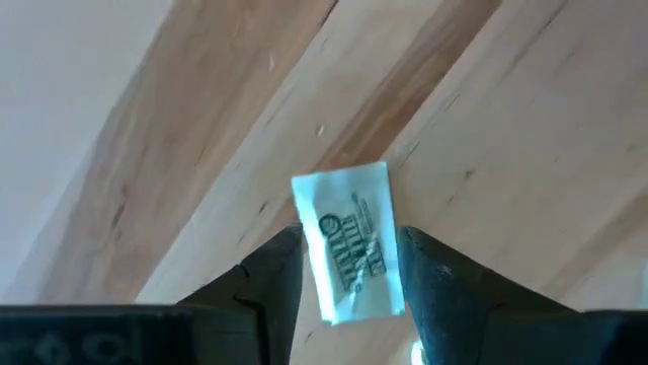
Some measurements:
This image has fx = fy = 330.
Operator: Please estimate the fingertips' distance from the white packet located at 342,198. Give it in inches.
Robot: Looks like 0.8 inches.
